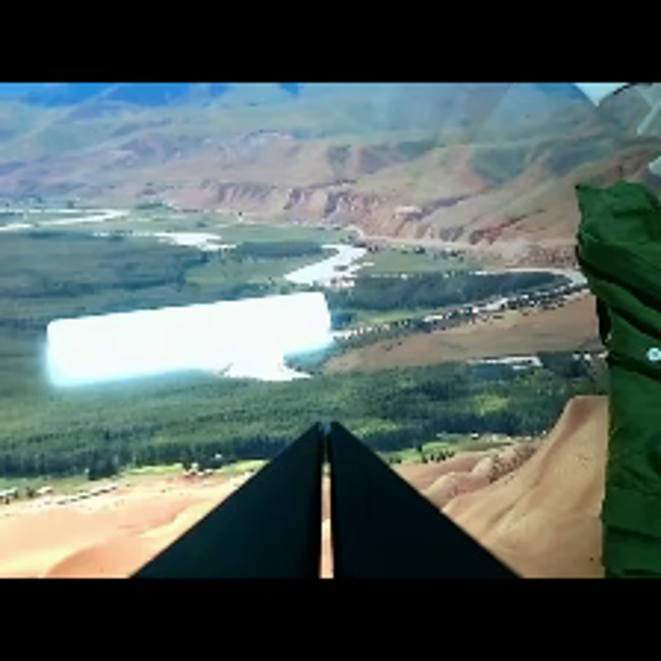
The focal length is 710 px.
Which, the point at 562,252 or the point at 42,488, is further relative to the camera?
the point at 562,252

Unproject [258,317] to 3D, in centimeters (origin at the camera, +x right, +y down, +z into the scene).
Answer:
(-4.4, -2.1, 61.6)

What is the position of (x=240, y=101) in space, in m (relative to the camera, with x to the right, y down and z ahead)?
(-0.069, -0.244, 0.718)

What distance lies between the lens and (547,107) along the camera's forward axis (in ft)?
2.962

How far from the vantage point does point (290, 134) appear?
2.389ft

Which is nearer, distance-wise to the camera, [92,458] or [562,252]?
[92,458]

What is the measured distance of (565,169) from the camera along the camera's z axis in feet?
2.854

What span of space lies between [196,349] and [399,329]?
206 mm

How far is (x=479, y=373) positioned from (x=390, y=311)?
10.6 centimetres

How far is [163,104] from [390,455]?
394mm

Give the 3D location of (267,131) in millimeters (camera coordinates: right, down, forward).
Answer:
(-42, -214, 718)

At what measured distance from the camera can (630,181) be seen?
0.906 m

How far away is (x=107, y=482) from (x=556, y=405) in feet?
1.469

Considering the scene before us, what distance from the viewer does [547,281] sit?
2.566ft

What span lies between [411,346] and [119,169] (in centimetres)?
31.3

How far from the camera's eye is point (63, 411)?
1.705 feet

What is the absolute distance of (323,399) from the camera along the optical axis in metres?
0.606

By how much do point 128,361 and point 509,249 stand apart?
0.442 m

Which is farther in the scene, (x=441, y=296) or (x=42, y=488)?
(x=441, y=296)

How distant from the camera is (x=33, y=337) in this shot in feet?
1.772

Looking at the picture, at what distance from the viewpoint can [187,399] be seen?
1.835 feet
